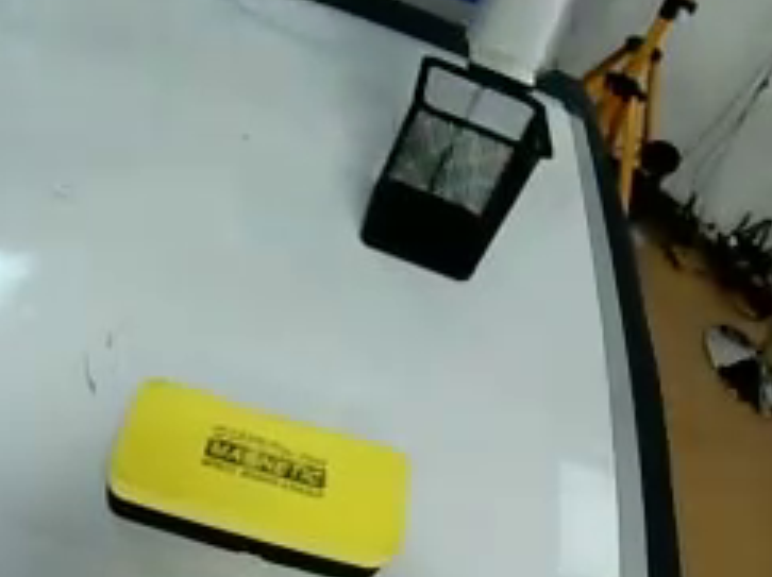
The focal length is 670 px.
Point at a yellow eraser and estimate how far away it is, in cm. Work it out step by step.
Location: (208, 470)
Opposite edges: (120, 441), (404, 526)
Span in the image = sqrt((404 - 120)^2 + (526 - 441)^2) = 296 px
Real span ≈ 10.9 cm
Distance = focal length * real span / span in the image = 670 * 10.9 / 296 = 24.7 cm
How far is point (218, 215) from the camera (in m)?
0.365
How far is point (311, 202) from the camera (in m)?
0.400
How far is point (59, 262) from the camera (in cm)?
30.7
